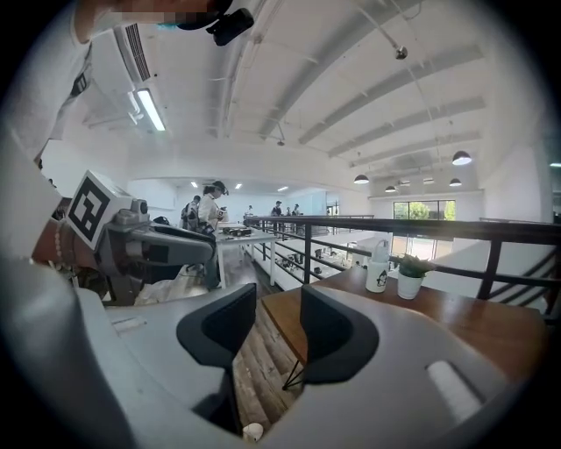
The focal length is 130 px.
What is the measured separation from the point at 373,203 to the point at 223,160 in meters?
6.817

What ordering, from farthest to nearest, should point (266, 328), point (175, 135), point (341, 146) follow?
point (341, 146) → point (175, 135) → point (266, 328)

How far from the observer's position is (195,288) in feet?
5.330

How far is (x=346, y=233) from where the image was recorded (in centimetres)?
543.0

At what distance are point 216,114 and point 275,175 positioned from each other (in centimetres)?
243.1

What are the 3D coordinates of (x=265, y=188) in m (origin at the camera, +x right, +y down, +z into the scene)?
(-0.536, -1.254, 5.093)

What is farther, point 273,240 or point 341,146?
point 341,146

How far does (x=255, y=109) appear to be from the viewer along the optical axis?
258.7 cm

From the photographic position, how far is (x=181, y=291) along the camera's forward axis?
1477 mm

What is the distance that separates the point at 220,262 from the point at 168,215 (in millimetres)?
4383

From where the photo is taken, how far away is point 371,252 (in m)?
0.760

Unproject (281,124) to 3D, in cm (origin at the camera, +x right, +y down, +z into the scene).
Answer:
(8.6, -274.7, 331.0)

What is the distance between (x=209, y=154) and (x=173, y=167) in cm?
110.3

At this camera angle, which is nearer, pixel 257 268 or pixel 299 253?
pixel 299 253

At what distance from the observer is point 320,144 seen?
4.323 meters

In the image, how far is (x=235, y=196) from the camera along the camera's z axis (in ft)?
15.748

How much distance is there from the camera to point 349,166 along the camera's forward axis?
5369mm

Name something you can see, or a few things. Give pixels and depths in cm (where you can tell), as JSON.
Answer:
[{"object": "small potted plant", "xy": [409, 277]}, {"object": "white bottle", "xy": [378, 267], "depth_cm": 42.1}]
